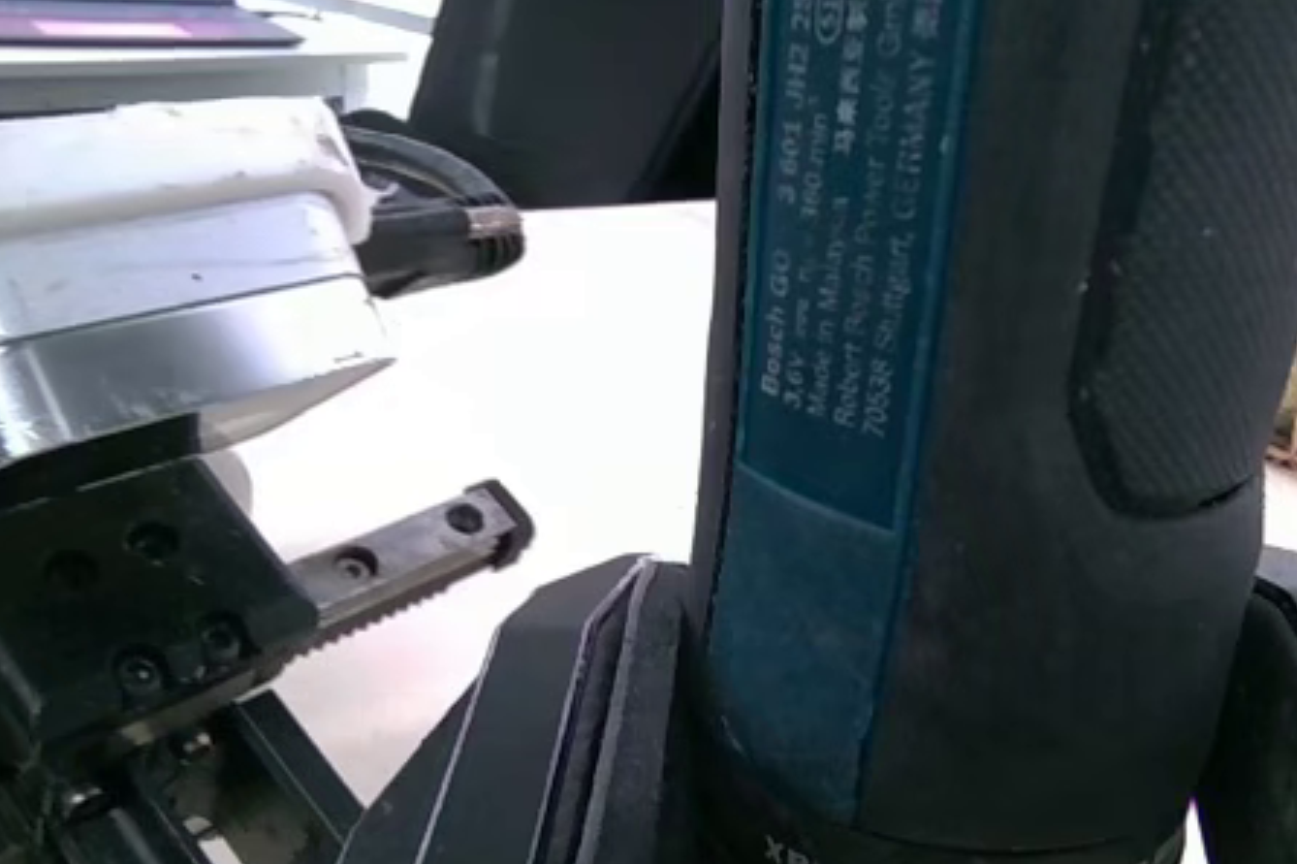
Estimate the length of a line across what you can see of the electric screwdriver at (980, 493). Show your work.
True size: about 3.4 cm
Opposite edges: (702, 478), (1260, 509)
Size in pixels = sqrt((1260 - 702)^2 + (509 - 478)^2) = 559 px
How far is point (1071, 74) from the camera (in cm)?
5.5
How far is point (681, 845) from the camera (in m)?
0.073
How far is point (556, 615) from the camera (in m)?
0.082
